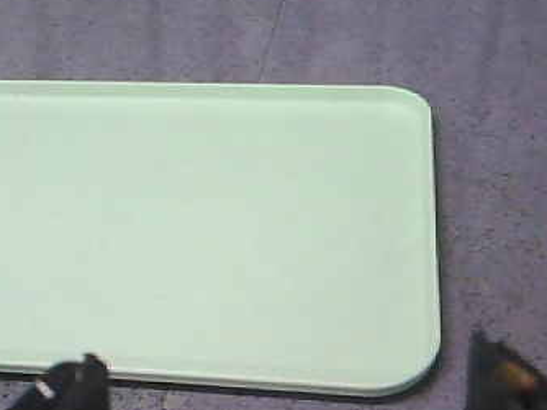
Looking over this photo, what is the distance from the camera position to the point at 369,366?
0.381m

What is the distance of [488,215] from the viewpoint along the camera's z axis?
464 millimetres

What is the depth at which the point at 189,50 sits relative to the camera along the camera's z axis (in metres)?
0.652

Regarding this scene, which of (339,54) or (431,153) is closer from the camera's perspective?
(431,153)

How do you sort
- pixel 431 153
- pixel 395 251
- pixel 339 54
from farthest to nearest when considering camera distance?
pixel 339 54 > pixel 431 153 > pixel 395 251

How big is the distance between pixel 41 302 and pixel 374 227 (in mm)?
185

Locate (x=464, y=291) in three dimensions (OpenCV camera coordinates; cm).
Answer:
(9.9, 4.4, 41.9)

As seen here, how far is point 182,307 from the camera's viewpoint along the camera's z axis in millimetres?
415

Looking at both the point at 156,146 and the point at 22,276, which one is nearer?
the point at 22,276

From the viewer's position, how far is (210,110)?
561 millimetres

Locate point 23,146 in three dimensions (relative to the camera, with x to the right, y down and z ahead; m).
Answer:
(-0.168, -0.039, 0.543)

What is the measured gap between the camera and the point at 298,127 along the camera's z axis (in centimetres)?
54.0

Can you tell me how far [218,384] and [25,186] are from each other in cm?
20.7

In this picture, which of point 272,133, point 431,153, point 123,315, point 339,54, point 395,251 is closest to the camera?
point 123,315

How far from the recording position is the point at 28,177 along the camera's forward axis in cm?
51.1

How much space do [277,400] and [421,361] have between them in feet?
0.227

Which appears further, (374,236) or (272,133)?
(272,133)

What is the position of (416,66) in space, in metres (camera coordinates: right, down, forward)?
(0.108, -0.104, 0.607)

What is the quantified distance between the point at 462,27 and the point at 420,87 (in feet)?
0.352

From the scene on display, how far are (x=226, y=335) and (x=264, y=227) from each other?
0.081m

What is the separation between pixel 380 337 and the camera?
1.292 feet

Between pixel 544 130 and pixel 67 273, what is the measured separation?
1.034ft

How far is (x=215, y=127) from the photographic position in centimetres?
54.5
